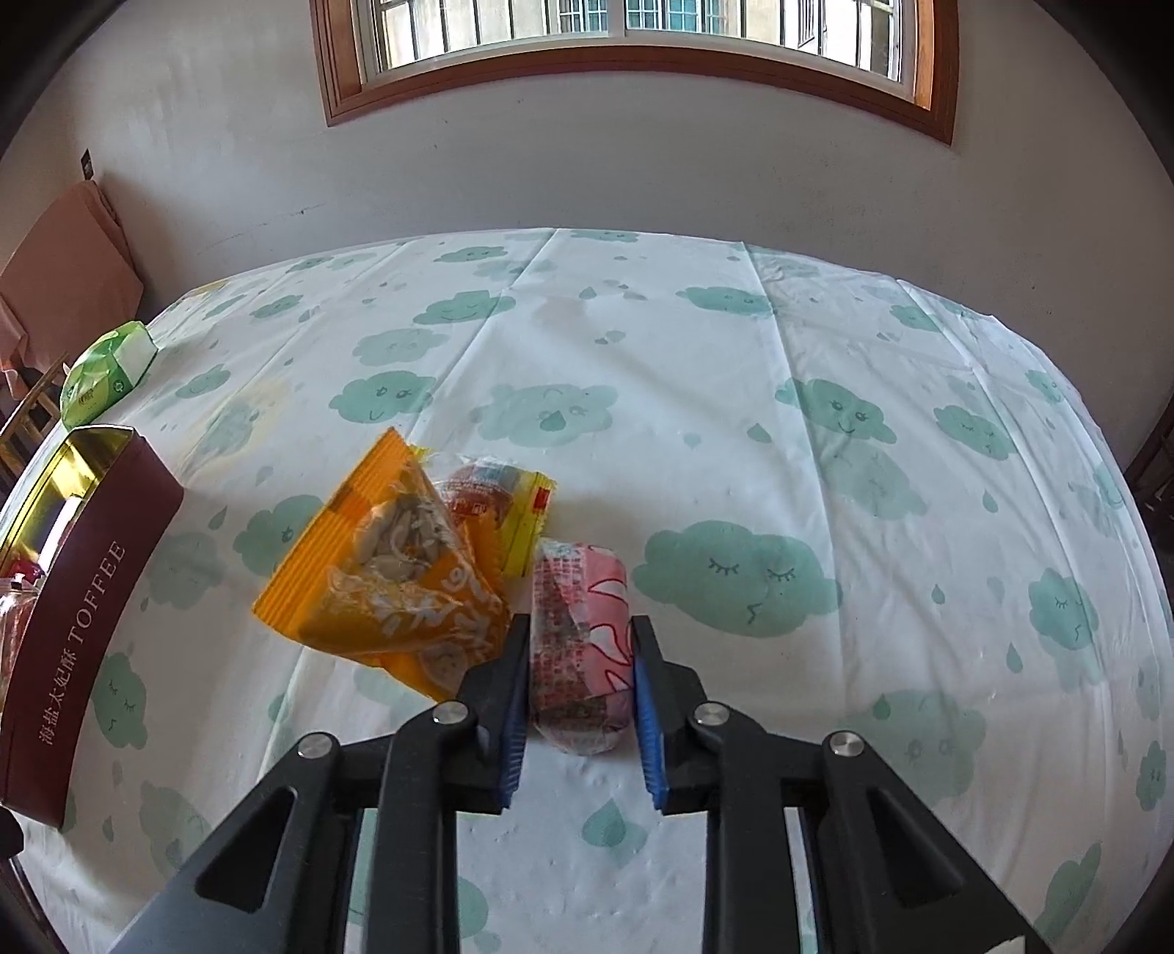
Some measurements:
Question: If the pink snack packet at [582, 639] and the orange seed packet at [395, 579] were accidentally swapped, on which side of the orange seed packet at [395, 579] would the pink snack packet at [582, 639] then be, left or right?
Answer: left

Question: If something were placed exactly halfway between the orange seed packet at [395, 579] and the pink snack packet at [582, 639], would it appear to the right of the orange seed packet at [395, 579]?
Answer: yes

